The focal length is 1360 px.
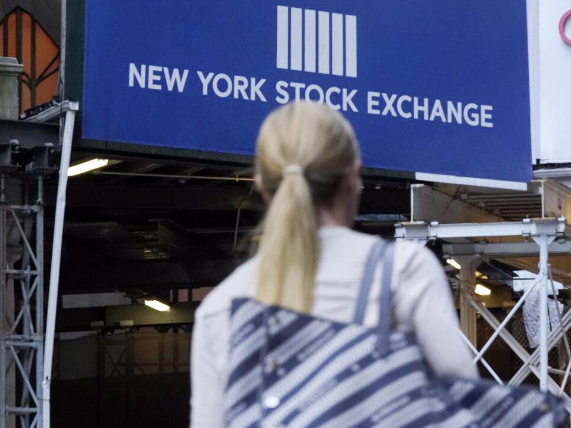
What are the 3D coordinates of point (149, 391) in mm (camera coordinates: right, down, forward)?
(-3167, 4134, 31509)

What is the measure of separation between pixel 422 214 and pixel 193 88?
3.20 metres

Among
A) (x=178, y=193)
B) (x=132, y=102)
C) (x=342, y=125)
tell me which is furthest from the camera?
(x=178, y=193)

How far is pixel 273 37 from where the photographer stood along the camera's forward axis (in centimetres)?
1672

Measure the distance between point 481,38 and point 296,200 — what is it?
15.4m

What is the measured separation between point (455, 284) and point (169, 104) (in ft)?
29.2

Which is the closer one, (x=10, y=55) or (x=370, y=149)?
(x=370, y=149)

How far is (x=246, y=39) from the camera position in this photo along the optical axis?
16533mm

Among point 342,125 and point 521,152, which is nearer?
point 342,125

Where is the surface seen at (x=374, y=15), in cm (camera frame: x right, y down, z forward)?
(114, -254, 1739)

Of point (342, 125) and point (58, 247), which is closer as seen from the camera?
point (342, 125)

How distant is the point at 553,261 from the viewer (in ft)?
69.9

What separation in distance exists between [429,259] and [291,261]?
0.92 feet

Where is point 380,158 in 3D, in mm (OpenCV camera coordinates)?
(1206, -713, 17283)

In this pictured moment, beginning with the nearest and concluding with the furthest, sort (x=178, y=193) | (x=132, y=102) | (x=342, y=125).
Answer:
(x=342, y=125) < (x=132, y=102) < (x=178, y=193)

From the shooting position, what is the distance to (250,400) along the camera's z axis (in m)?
2.75

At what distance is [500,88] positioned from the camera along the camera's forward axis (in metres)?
17.8

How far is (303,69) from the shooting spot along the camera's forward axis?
664 inches

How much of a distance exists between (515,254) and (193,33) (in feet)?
16.8

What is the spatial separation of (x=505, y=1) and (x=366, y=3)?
6.29ft

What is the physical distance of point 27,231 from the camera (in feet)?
56.4

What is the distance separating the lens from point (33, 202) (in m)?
18.4

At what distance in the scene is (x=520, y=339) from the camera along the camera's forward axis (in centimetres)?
3119
